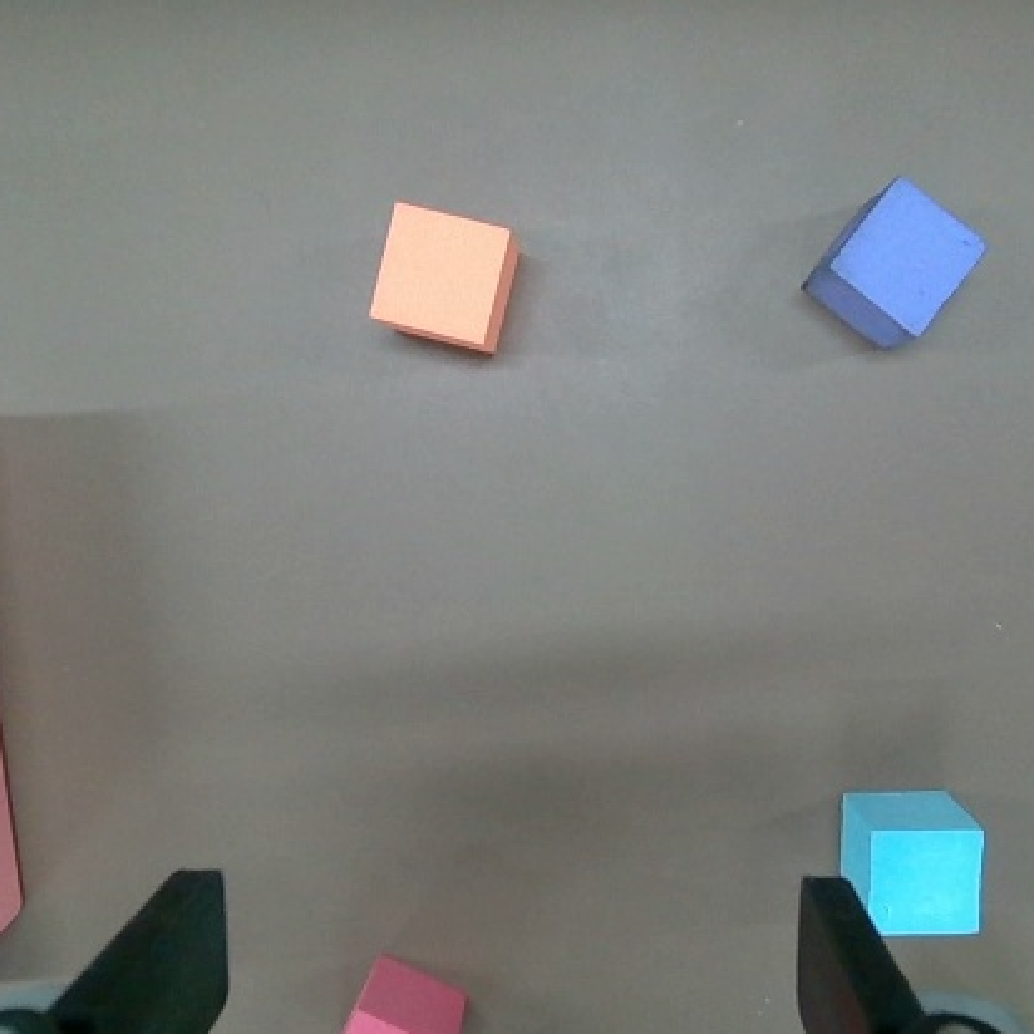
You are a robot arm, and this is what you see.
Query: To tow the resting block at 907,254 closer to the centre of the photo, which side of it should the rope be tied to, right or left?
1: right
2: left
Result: 2: left
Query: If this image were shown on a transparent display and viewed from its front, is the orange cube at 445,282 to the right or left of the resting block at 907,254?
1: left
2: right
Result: 1: left
